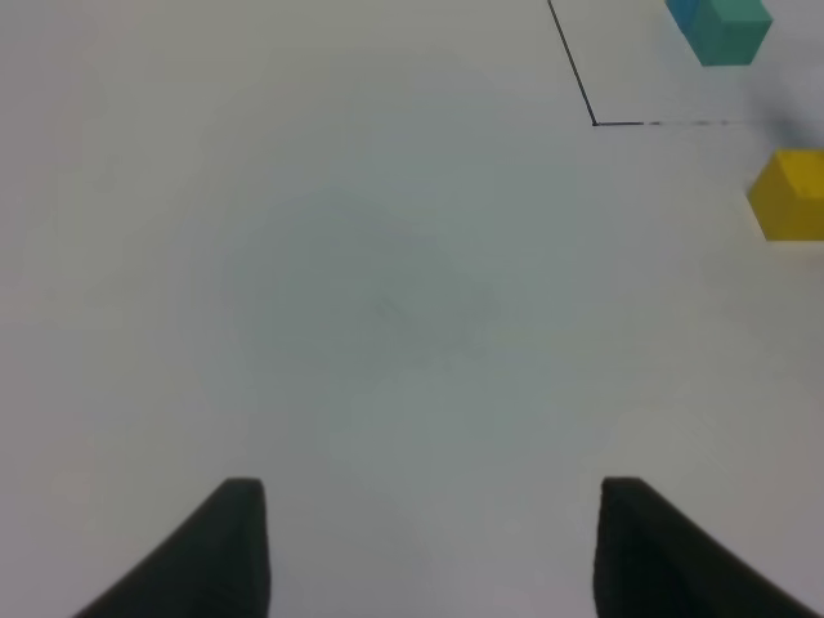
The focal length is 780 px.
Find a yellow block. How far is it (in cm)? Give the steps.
Pixel: (788, 193)
Edges: (786, 148), (786, 241)
Apparent size = 241 - 148 = 93 px
Physical size ~ 5.6 cm
Depth = focal length * physical size / apparent size = 780 * 5.6 / 93 = 47.0 cm
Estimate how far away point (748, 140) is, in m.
0.54
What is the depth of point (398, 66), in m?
0.57
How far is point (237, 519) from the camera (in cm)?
10.4
